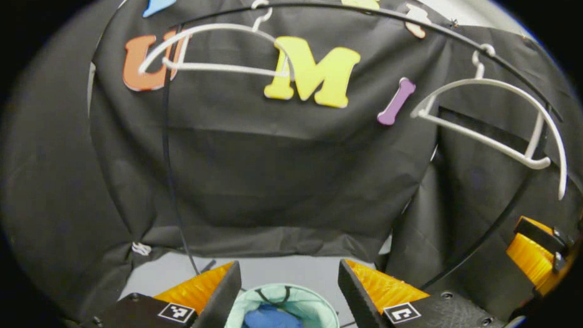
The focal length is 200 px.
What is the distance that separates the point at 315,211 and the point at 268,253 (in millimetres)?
447

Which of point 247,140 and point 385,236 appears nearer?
point 247,140

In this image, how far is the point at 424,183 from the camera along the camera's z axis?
3.156 ft

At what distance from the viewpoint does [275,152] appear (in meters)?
0.843

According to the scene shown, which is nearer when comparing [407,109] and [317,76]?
[317,76]

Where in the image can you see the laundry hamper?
[320,312]

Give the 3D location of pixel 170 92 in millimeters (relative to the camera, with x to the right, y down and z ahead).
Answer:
(-467, -327, 627)

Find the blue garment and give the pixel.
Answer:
(272, 327)

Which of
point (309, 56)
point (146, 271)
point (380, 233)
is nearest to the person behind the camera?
point (309, 56)

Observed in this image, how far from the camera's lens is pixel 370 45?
658 mm

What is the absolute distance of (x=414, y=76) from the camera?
2.444 feet

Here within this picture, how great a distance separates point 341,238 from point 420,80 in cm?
117.4

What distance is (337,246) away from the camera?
3.941 ft

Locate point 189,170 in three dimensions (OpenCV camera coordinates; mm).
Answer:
(-462, 27, 816)

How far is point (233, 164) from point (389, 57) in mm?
888

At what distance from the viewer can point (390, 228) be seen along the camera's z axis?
1.131 meters

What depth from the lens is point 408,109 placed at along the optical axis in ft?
2.685

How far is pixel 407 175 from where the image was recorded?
95.8 centimetres

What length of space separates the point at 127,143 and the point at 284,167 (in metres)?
0.759
